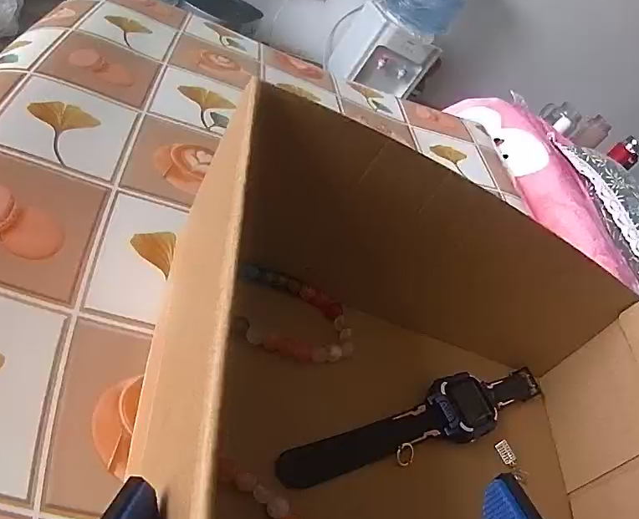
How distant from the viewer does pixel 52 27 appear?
0.393 metres

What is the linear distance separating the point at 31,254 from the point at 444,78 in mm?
2085

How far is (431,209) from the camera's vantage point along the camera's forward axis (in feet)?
0.904

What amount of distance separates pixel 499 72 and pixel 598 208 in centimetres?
158.3

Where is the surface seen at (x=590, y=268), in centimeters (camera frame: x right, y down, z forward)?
(17.5, 0.0, 30.2)

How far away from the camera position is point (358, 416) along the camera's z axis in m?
0.264

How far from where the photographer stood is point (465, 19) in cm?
186.2

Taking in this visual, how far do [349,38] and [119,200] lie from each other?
1773mm

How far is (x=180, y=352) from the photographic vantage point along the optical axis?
0.152 metres

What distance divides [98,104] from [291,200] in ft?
0.604

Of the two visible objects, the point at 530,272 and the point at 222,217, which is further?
the point at 530,272

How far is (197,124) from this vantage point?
0.387 meters

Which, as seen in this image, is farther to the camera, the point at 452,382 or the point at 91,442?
the point at 452,382

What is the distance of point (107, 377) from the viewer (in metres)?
0.212

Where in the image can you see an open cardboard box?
[187, 407]

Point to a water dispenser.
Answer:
(396, 48)

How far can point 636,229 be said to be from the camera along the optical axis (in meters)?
0.624

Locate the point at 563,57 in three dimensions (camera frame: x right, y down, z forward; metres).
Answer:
(1.051, -0.939, 1.977)

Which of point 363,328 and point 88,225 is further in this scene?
point 363,328

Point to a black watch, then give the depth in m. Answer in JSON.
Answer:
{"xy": [405, 424], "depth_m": 0.270}
